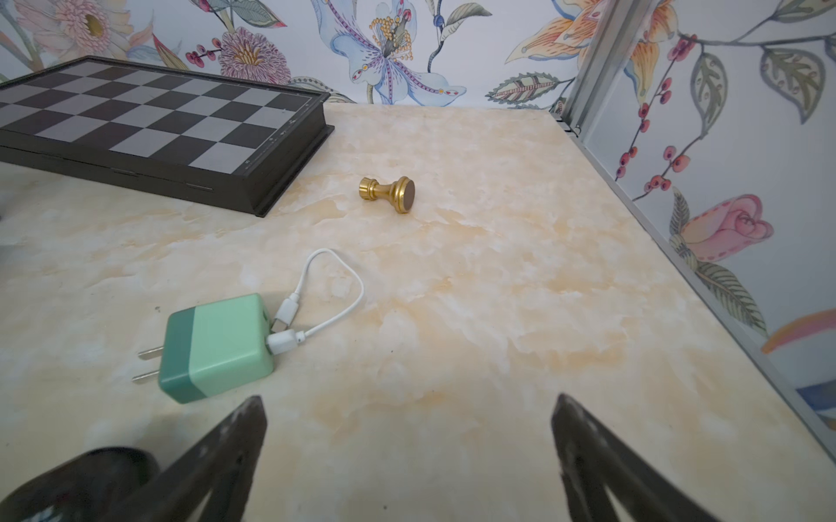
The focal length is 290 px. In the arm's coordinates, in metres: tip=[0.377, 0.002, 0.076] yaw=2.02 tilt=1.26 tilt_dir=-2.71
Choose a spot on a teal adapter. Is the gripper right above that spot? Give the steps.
Teal adapter: pixel (219, 349)
Where the gripper would land: (401, 467)
Gap right in the image: about -0.095 m
Gap up in the image: about 0.039 m
Image right, in the arm's axes = (cos(yaw), sin(yaw)) = (cos(2.02), sin(2.02)) = (-0.434, 0.901)
Image up, in the arm's axes = (-sin(yaw), cos(yaw)) = (-0.901, -0.434)
Move = gap right * image right + gap up * image up = -0.095 * (-0.434, 0.901) + 0.039 * (-0.901, -0.434) = (0.006, -0.103) m
Goal = tip + move = (0.377, 0.002) + (0.006, -0.103) = (0.383, -0.101) m
Distance to move = sqrt(0.006^2 + (-0.103)^2) = 0.103 m
Lined up (within 0.02 m)? 0.103 >= 0.02, so no
